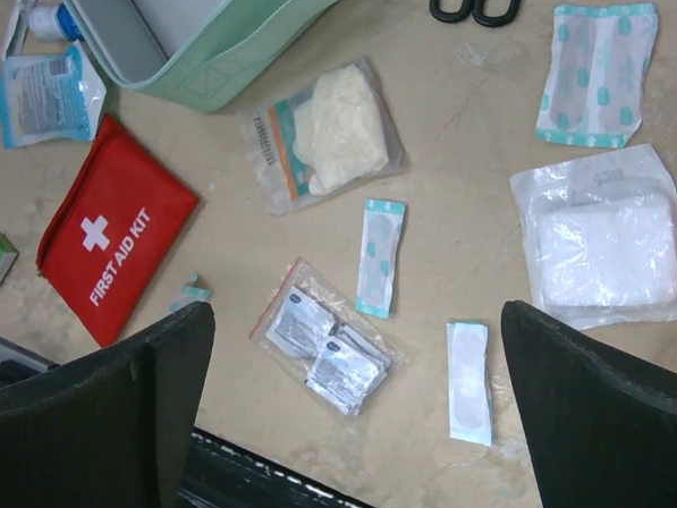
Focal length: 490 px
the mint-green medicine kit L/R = left
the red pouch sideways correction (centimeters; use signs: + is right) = -21.4
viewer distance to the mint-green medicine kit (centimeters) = 43.8
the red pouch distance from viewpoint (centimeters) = 45.1
